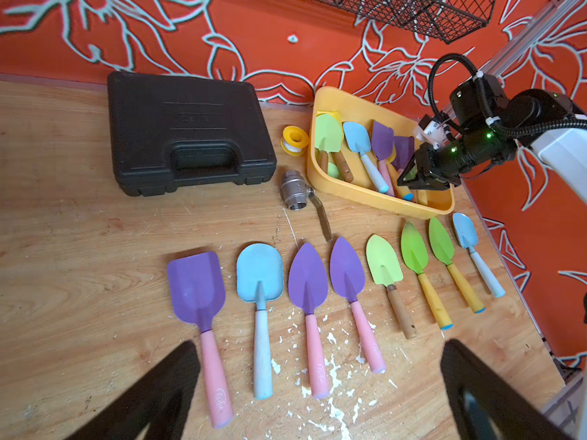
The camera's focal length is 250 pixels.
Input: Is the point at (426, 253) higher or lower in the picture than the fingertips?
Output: Higher
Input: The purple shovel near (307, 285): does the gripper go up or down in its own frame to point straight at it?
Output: Down
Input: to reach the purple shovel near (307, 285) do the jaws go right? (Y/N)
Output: N
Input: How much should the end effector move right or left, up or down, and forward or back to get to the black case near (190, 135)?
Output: Left by 20.2 cm, up by 1.5 cm and forward by 33.8 cm
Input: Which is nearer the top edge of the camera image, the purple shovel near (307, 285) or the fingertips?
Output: The purple shovel near (307, 285)
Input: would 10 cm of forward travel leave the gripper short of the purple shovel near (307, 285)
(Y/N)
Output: Y
